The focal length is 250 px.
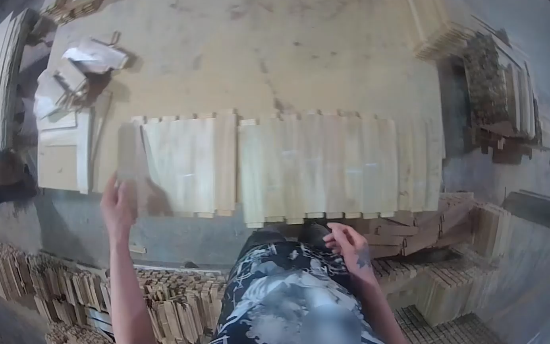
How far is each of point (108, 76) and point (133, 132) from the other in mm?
204

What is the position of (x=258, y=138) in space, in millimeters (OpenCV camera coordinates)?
(-35, -74, 531)

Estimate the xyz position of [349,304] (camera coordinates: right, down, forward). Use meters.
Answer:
(0.120, 0.199, 0.322)

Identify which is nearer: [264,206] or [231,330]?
[231,330]

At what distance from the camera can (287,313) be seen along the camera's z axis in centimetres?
29.6

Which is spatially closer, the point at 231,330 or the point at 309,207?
the point at 231,330

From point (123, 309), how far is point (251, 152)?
41.7 cm

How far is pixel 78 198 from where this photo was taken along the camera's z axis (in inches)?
59.62

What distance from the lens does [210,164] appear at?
53.8cm

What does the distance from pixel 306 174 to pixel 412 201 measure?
28.8 cm

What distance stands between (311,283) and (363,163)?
0.30 m

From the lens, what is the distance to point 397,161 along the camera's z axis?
538 mm

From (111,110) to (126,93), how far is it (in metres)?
0.07

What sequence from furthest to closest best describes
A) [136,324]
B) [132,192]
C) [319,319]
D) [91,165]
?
1. [91,165]
2. [132,192]
3. [136,324]
4. [319,319]

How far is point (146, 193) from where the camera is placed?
1.775ft

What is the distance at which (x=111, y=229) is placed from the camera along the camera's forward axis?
399 millimetres

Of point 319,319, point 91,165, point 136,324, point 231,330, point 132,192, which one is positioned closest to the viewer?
point 231,330

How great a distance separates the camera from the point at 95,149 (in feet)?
1.74

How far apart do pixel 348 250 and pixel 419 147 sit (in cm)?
31.2

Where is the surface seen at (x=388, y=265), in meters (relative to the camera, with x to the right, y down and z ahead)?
(0.636, 0.495, 1.163)

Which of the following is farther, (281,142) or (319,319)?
(281,142)

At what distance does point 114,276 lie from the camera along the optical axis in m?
0.36

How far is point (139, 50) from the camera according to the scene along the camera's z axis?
510 mm
